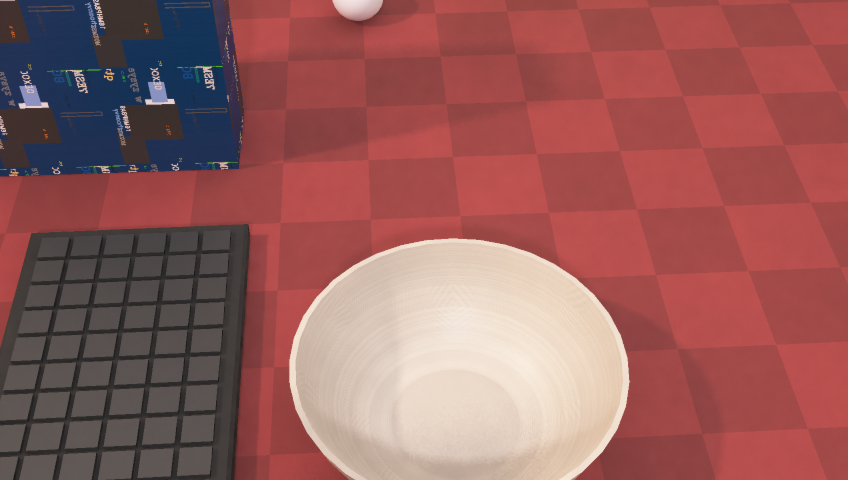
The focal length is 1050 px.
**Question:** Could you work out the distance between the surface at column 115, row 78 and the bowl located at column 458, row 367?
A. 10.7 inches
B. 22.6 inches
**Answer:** A. 10.7 inches

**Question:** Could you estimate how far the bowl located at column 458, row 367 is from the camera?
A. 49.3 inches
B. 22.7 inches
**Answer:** B. 22.7 inches

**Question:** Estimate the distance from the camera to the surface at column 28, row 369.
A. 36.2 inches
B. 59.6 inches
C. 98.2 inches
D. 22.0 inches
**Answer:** D. 22.0 inches

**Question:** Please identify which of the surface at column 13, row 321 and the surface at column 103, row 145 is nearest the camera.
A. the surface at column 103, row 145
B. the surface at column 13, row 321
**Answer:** B. the surface at column 13, row 321

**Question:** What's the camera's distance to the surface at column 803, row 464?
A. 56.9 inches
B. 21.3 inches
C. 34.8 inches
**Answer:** B. 21.3 inches

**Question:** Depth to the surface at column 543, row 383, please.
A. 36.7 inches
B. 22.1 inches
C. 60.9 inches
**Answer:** B. 22.1 inches

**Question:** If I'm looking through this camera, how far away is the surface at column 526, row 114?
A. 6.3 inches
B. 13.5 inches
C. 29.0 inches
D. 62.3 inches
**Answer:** C. 29.0 inches

